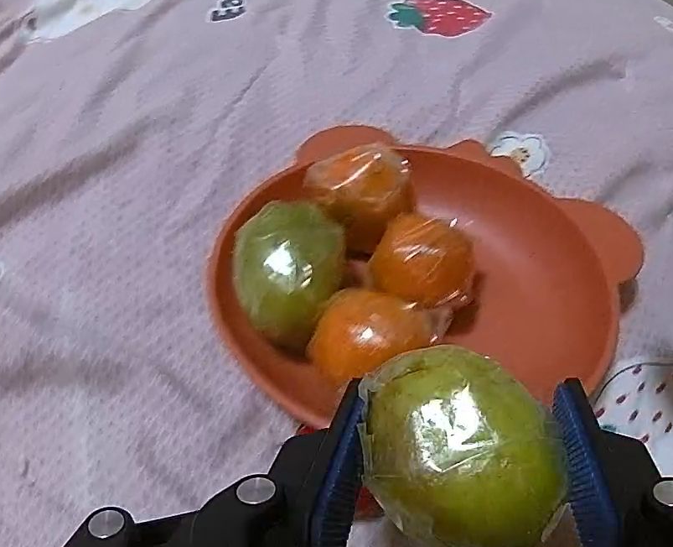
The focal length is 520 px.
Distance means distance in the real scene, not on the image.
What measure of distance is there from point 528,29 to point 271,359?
0.282 meters

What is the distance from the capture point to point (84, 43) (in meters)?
0.290

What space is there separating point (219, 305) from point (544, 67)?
23.4 centimetres

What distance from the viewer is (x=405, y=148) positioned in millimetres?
228

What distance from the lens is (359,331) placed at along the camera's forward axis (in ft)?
0.513

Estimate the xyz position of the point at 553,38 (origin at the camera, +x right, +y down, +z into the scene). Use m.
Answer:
(0.141, -0.164, 0.304)

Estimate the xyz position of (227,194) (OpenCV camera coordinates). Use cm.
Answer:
(-5.0, -3.5, 22.7)

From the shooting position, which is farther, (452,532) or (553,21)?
(553,21)

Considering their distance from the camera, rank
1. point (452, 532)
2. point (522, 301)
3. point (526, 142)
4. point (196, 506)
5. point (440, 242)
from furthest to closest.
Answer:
point (526, 142), point (522, 301), point (440, 242), point (196, 506), point (452, 532)

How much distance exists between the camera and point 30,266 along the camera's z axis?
7.75 inches

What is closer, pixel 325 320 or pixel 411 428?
pixel 411 428

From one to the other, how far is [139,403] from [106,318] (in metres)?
0.038

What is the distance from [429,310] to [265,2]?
266 millimetres

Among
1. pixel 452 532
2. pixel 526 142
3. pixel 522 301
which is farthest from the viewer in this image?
pixel 526 142

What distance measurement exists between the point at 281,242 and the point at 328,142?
81 mm

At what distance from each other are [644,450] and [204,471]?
0.443 feet

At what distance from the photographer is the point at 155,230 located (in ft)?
0.701

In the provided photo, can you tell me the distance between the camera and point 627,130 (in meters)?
0.247

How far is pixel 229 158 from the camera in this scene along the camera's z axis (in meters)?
0.236

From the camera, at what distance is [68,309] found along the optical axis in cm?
18.9

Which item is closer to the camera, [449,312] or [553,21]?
[449,312]

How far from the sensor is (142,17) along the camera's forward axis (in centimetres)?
30.7

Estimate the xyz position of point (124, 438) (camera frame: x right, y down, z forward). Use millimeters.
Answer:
(-77, 56, 165)
